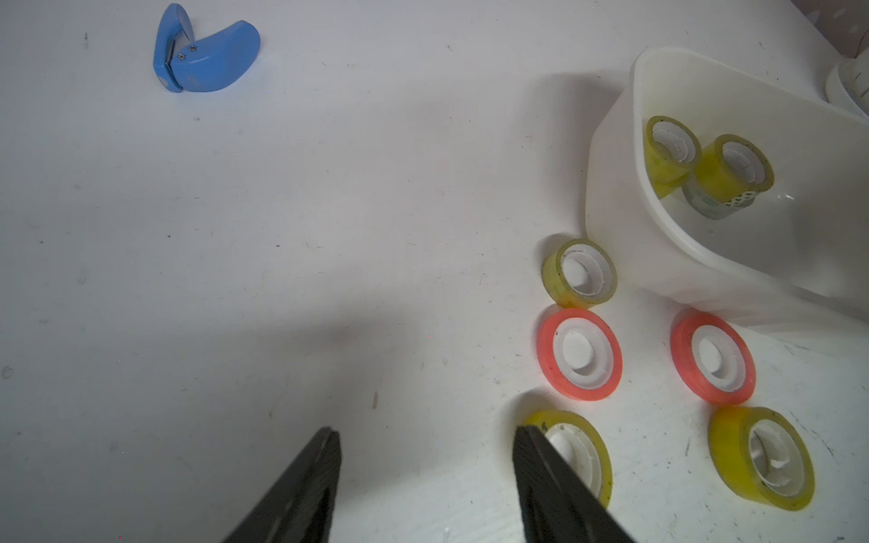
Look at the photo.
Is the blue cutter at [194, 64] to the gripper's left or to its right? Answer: left
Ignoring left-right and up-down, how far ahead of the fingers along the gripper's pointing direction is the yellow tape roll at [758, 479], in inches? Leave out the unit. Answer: 1.4
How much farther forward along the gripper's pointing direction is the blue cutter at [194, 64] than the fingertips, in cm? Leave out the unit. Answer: 16.6
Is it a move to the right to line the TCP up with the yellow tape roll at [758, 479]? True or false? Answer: true
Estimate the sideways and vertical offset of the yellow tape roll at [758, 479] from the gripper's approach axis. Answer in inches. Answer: right: 7.1, down: 3.4
